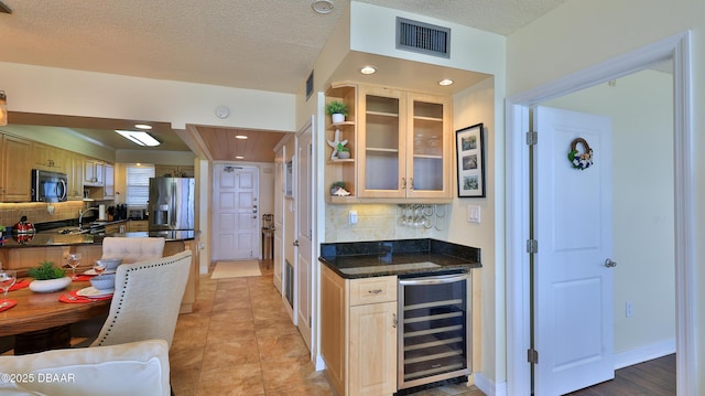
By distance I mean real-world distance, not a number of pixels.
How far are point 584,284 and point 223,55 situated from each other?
3.19 m

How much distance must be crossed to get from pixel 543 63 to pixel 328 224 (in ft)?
5.96

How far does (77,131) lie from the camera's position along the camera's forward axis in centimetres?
514

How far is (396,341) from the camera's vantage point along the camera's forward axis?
211cm

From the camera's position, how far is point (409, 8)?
190 centimetres

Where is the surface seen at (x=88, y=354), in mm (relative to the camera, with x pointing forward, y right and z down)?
(978, -799, 474)

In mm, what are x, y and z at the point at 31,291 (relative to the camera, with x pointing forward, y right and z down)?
(2000, -1990, 580)

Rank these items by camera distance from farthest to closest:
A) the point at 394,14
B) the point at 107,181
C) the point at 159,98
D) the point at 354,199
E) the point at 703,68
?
the point at 107,181
the point at 159,98
the point at 354,199
the point at 394,14
the point at 703,68

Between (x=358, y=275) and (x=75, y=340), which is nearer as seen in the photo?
(x=358, y=275)

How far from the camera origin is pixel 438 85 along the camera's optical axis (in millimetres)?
2396

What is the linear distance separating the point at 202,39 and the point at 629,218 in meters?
3.58

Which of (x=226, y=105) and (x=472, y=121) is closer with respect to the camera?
(x=472, y=121)

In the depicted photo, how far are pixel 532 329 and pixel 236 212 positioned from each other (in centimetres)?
623

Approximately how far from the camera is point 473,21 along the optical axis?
2.05 m

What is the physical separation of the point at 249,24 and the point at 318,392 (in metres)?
2.53

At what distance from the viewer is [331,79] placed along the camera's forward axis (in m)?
2.29

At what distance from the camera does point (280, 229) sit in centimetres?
432

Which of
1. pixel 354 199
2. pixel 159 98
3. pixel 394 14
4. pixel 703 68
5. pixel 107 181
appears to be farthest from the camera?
pixel 107 181

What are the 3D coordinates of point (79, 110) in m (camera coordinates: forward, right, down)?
(2.83, -2.39, -0.76)

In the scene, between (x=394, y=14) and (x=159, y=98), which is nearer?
(x=394, y=14)

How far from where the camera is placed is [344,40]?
1.93m

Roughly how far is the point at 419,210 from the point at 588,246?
125cm

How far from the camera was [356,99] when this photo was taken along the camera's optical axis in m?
2.35
